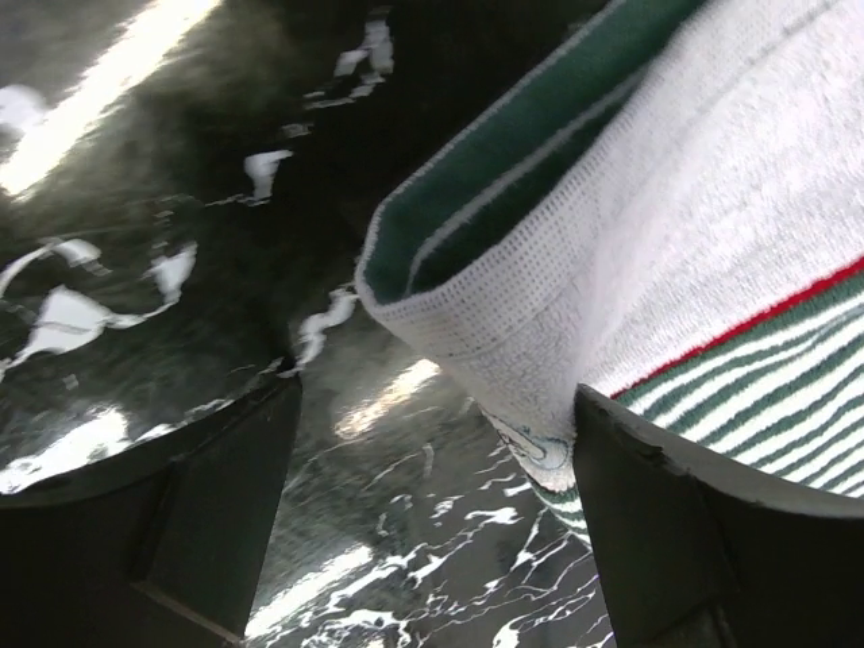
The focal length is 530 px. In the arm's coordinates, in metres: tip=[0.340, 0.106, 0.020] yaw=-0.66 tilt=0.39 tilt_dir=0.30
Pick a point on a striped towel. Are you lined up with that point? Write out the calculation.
Striped towel: at (640, 230)
Spot straight below the gripper: (419, 374)
Error right in the picture ≈ 0.053 m
Error up in the picture ≈ 0.047 m
Picture right, in the arm's axes = (cos(yaw), sin(yaw)) = (cos(-0.66), sin(-0.66)) = (0.790, -0.613)
Picture up, in the arm's axes = (-sin(yaw), cos(yaw)) = (0.613, 0.790)
Move = error right × picture right + error up × picture up = 0.053 × (0.790, -0.613) + 0.047 × (0.613, 0.790) = (0.071, 0.005) m
New position = tip + move = (0.340, 0.106) + (0.071, 0.005) = (0.411, 0.111) m
Distance to move = √(0.071² + 0.005²) = 0.071 m
Lined up (within 0.02 m)? 0.071 ≥ 0.02, so no
